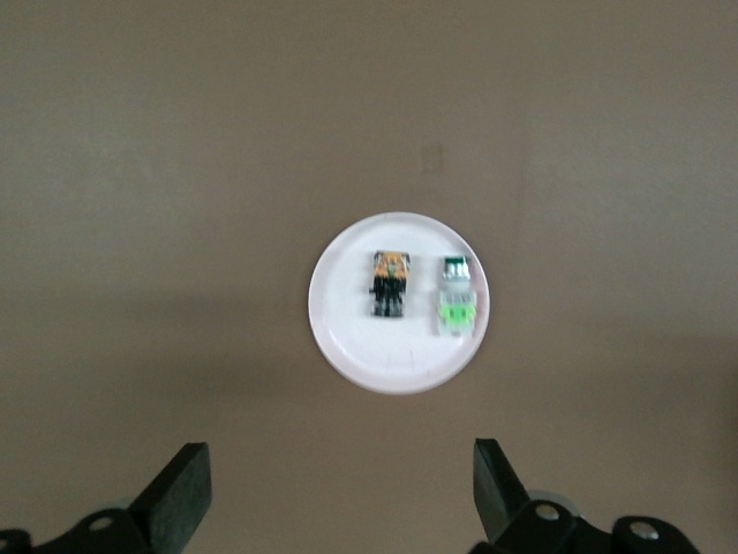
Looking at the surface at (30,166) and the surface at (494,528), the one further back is the surface at (30,166).
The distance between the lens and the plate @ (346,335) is 47.2cm.
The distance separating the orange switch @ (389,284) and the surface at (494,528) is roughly 33.2cm.
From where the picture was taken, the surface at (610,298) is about 47.0cm away.
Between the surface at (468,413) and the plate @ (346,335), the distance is 15.8cm.
